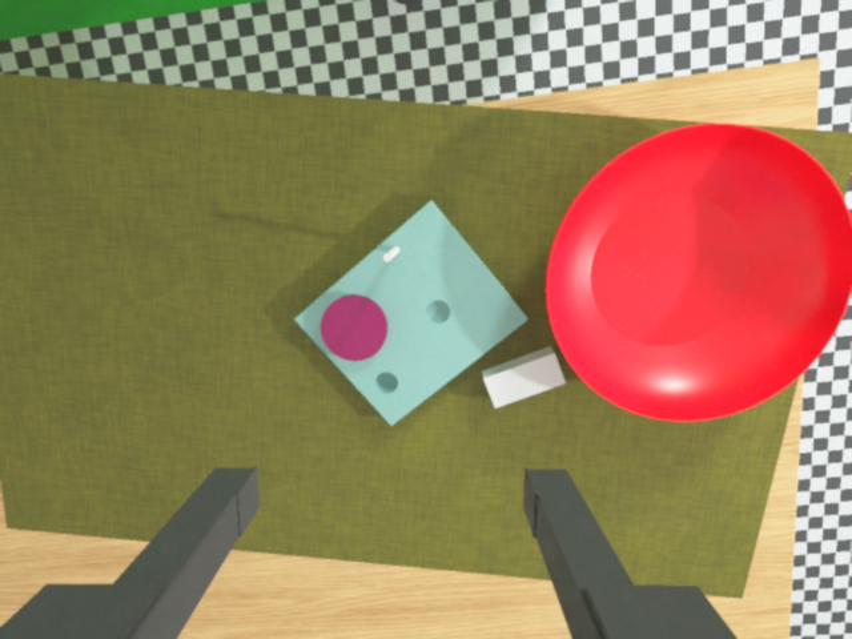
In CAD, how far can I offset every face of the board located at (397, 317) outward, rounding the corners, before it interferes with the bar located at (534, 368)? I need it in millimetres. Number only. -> 15
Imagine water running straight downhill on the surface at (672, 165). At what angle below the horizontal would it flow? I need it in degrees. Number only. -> 35
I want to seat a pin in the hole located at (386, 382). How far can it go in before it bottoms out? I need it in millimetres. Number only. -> 11
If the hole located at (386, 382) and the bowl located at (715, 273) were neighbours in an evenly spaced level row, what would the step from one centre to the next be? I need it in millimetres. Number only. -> 241
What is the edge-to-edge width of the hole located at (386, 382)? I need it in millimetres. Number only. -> 19
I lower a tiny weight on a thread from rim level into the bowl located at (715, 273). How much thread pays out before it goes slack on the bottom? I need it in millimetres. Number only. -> 50
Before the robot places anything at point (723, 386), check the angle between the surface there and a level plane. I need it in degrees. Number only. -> 53
